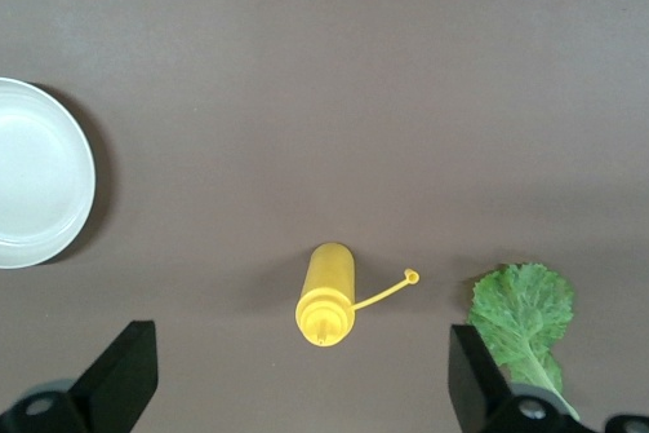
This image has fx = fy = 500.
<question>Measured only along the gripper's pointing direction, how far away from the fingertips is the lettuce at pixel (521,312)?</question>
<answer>339 mm</answer>
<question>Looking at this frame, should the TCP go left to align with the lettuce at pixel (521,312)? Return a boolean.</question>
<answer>False</answer>
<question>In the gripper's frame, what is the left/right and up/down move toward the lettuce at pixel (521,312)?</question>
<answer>Right by 204 mm, down by 146 mm</answer>
